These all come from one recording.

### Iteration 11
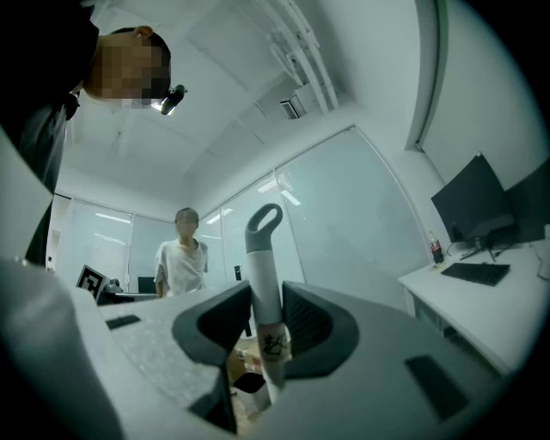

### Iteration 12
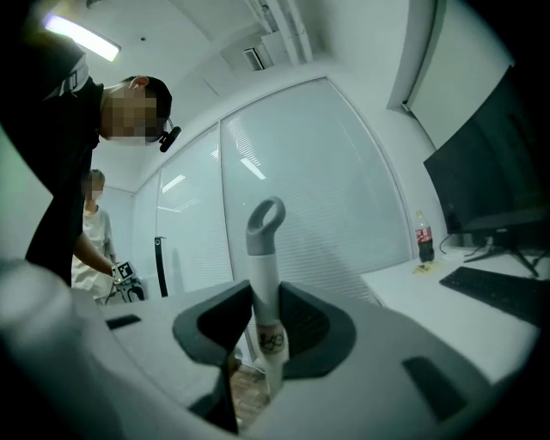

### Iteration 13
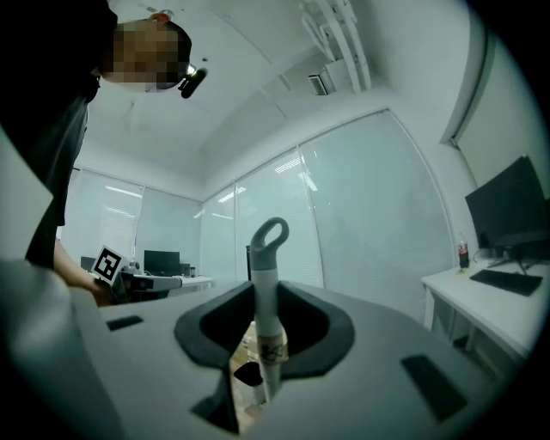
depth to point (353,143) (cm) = 105
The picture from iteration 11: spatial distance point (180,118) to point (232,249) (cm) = 242
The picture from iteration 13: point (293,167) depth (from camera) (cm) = 142
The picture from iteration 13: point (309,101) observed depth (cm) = 142
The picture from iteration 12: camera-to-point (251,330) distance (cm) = 74
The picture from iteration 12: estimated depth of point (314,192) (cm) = 73
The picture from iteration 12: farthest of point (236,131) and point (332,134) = point (236,131)
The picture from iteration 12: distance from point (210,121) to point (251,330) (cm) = 199
